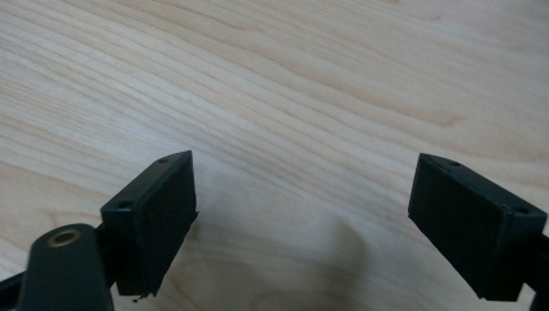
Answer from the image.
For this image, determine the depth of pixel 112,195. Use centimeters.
10.4
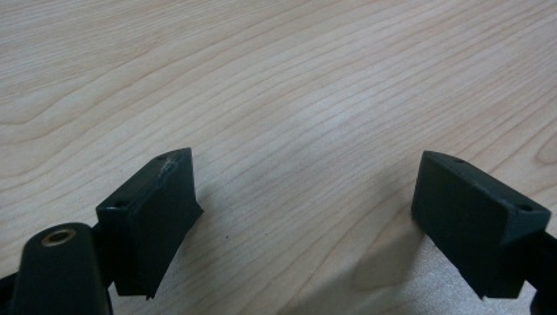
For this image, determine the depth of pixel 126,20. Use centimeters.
14.7
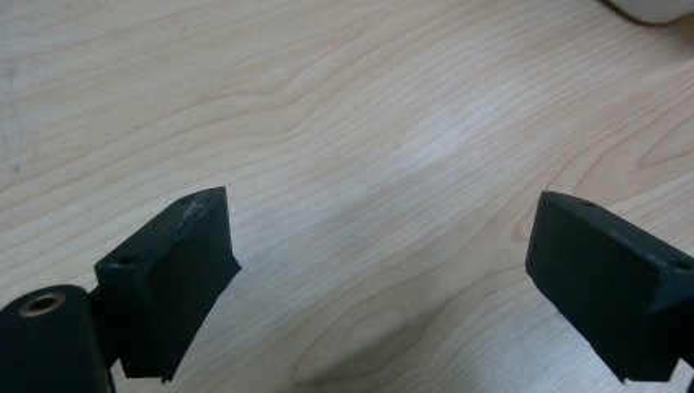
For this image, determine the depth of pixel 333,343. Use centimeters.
12.4
